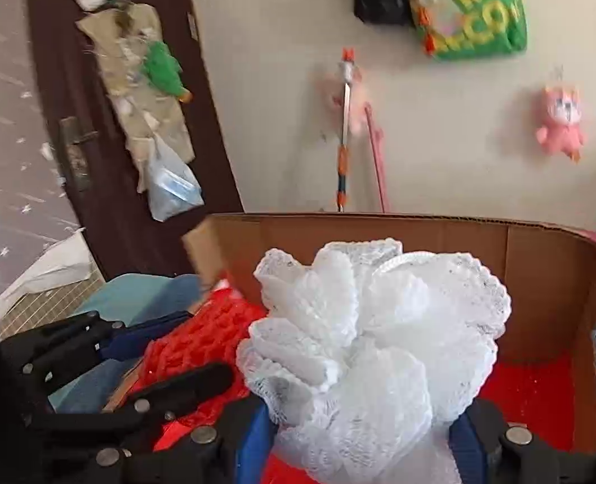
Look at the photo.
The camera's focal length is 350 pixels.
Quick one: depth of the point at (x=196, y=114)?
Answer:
About 144 cm
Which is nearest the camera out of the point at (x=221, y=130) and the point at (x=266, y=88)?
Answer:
The point at (x=266, y=88)
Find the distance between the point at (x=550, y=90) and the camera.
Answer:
About 79 cm
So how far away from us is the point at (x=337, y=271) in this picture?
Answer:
About 10 cm
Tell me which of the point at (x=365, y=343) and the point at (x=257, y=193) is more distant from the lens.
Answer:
The point at (x=257, y=193)
